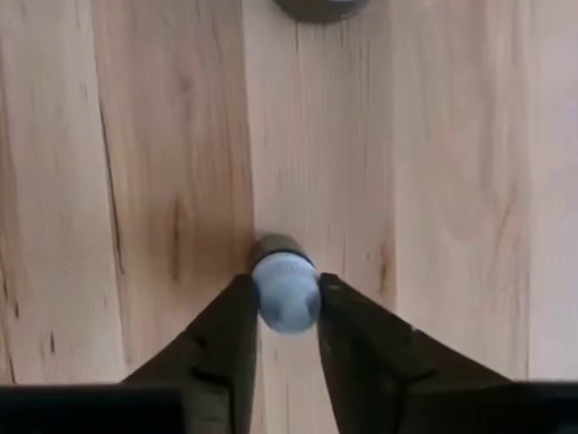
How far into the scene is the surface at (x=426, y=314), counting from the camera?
roughly 15 cm
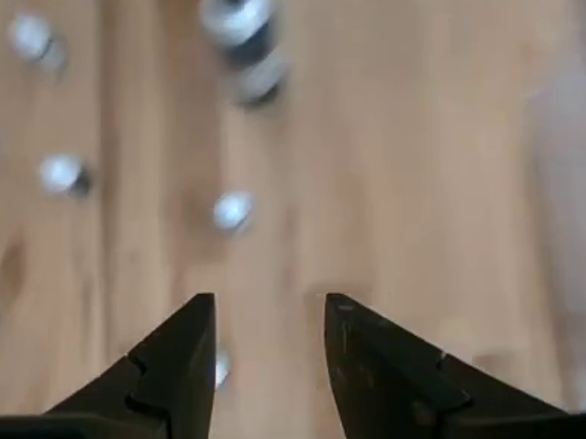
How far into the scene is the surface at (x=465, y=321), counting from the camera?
roughly 29 cm
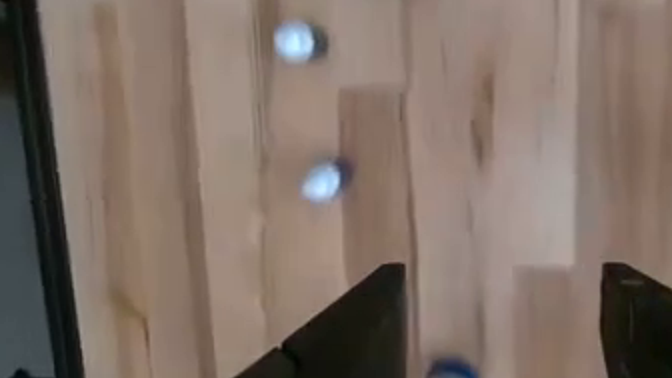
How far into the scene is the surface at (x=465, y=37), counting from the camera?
roughly 34 cm
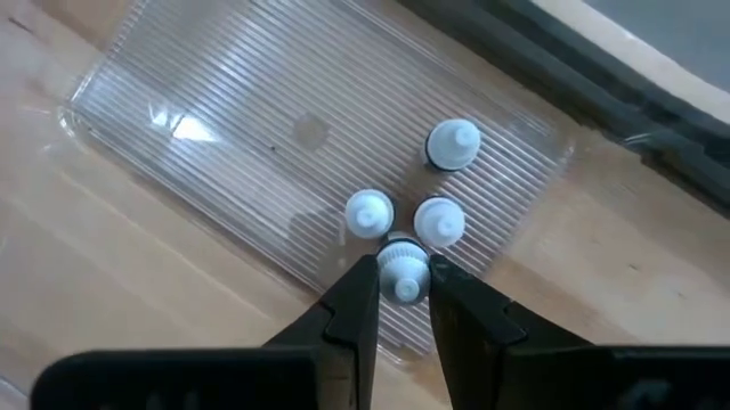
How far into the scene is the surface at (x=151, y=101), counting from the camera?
roughly 17 cm
